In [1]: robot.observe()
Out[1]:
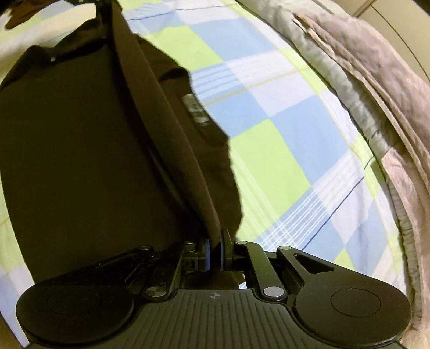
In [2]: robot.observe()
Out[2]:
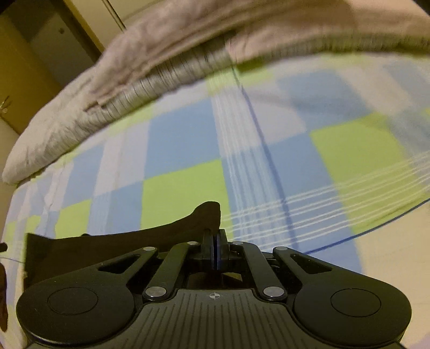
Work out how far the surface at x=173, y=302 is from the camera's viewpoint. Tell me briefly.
Maybe 0.054 m.

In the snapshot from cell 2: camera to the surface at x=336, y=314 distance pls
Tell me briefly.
Somewhere near 0.043 m.

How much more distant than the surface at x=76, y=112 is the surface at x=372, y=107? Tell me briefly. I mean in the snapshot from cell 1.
By about 0.201 m.

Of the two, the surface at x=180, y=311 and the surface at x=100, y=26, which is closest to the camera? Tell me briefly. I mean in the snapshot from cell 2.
The nearer one is the surface at x=180, y=311.

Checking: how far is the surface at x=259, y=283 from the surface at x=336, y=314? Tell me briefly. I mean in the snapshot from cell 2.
Roughly 0.028 m.

